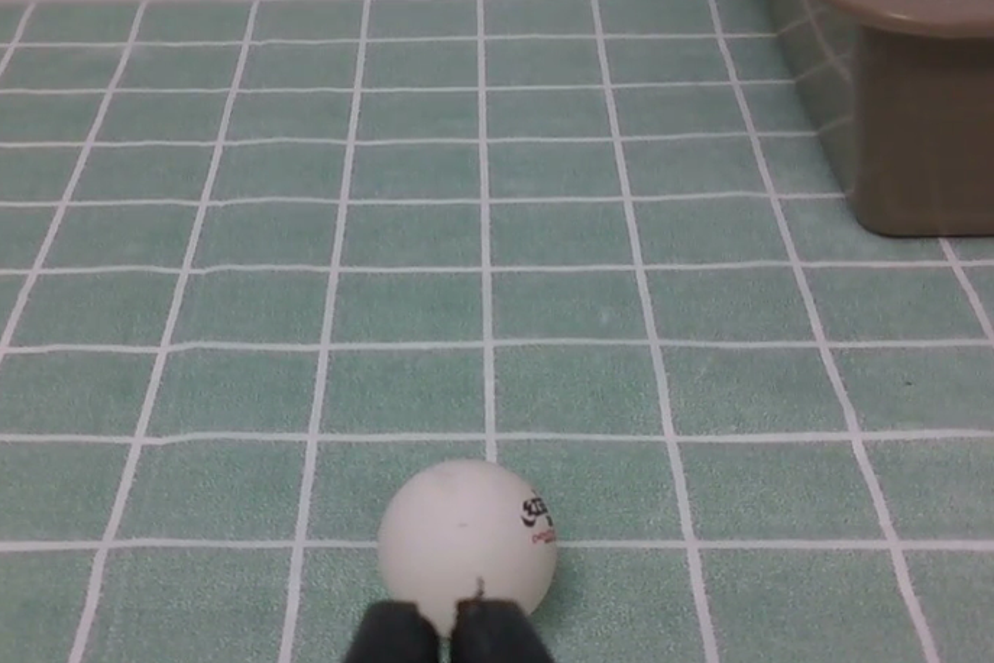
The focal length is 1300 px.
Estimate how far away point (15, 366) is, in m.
0.361
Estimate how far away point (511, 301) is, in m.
0.377
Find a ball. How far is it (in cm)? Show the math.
Position in the image: (469, 526)
Edges: (379, 568), (551, 518)
Size in pixels = √((551 − 379)² + (568 − 518)²) = 179 px
True size ≈ 3.8 cm
Distance = focal length × true size / size in pixels = 1300 × 3.8 / 179 = 27.6 cm
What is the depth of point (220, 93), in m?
0.479
